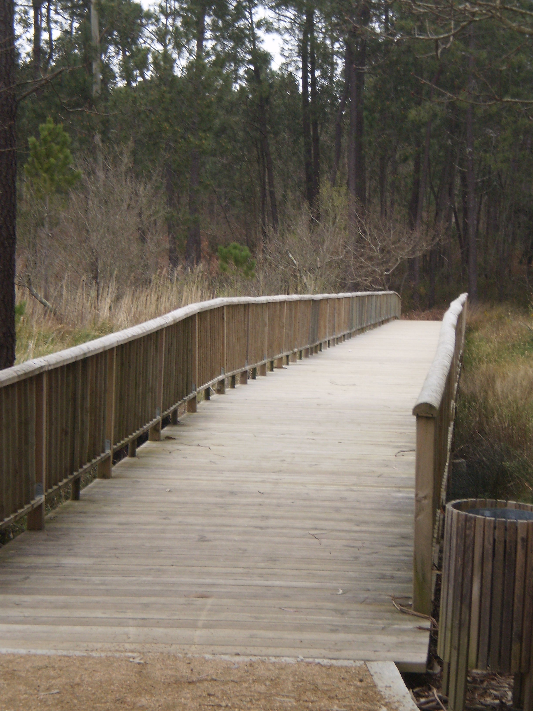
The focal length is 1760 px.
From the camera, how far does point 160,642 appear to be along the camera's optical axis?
23.3 ft

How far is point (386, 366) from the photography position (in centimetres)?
2836

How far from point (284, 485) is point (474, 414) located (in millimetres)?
10009

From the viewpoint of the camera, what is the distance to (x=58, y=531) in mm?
10094

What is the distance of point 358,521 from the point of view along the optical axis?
35.2 ft

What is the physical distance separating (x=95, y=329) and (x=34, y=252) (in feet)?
39.8

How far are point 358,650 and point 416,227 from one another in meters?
73.1

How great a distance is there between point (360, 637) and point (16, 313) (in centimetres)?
1427

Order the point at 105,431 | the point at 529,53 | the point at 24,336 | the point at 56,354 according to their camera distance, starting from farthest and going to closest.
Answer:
the point at 529,53 > the point at 24,336 > the point at 105,431 > the point at 56,354

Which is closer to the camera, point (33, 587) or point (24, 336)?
point (33, 587)

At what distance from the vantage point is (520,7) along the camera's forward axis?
4191cm

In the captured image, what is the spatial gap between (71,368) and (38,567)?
6.66 feet

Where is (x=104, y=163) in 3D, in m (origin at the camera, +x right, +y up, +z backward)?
(-4.25, 5.02, -46.19)

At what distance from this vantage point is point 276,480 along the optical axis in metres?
12.7

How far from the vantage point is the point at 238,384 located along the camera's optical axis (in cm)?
2297

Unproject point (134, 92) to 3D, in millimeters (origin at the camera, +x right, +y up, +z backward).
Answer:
(-4102, 8153, -54687)

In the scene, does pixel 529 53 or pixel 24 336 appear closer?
pixel 24 336

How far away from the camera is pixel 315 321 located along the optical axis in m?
31.9

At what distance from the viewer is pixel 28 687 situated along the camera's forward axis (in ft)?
20.6

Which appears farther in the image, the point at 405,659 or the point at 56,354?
the point at 56,354

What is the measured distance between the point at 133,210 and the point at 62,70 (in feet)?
88.5

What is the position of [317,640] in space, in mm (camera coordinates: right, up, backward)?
(209, -1169, -7250)

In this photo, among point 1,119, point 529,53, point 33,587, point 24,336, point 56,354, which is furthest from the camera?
point 529,53
